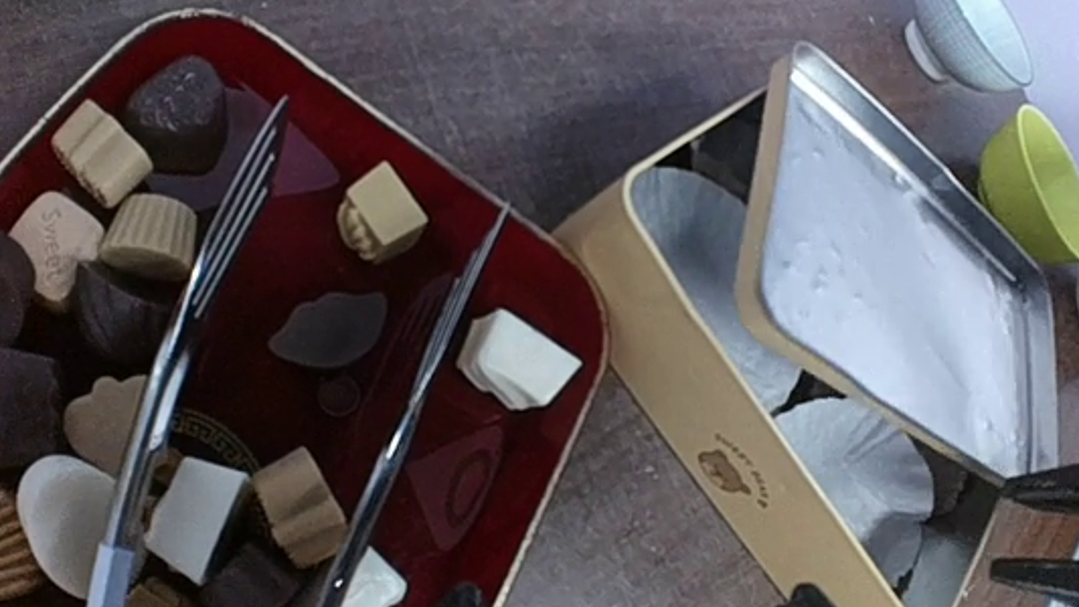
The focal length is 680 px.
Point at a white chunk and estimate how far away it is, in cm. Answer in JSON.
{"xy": [511, 361], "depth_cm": 17.4}
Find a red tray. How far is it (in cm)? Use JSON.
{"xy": [482, 466], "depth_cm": 18.4}
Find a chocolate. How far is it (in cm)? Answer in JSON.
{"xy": [177, 114], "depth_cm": 14.9}
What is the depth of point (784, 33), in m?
0.347
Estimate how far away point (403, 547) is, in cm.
16.4
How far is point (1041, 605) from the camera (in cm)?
32.2
